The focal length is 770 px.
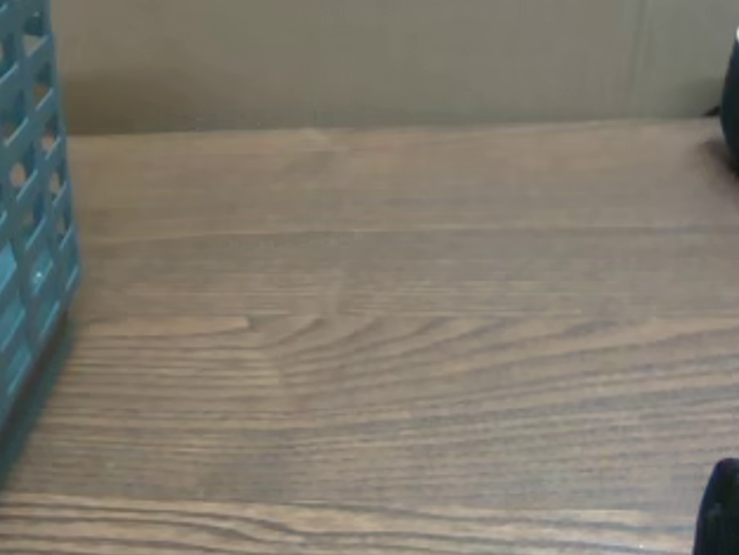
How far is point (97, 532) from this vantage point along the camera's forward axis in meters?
0.292

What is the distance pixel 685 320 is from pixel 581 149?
0.658 ft

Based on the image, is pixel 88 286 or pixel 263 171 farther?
pixel 263 171

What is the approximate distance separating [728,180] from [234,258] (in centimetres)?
32.4

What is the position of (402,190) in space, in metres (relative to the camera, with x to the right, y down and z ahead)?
(0.021, -0.060, 0.526)

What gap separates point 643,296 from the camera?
41.9 cm

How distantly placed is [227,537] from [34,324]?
0.387 feet

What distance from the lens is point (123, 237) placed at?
0.480 meters

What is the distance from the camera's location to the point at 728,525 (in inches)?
3.65

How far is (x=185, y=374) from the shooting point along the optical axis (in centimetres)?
37.1

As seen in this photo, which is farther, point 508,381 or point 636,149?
point 636,149

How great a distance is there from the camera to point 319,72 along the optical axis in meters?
0.609

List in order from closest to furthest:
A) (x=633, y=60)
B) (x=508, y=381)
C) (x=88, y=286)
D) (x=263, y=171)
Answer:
(x=508, y=381) < (x=88, y=286) < (x=263, y=171) < (x=633, y=60)

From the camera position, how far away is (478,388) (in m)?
0.360

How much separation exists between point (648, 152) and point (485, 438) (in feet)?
1.033

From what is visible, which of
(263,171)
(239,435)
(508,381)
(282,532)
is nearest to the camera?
(282,532)

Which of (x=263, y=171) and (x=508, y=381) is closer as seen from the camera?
(x=508, y=381)

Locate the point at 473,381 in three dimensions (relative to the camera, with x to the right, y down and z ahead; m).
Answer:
(0.046, 0.048, 0.365)

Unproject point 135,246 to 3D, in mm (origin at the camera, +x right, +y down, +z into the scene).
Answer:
(-148, -19, 471)

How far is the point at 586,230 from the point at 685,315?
89 millimetres

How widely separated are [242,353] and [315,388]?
0.046 m

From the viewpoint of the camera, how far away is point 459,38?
59.1 cm

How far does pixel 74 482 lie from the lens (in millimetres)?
312
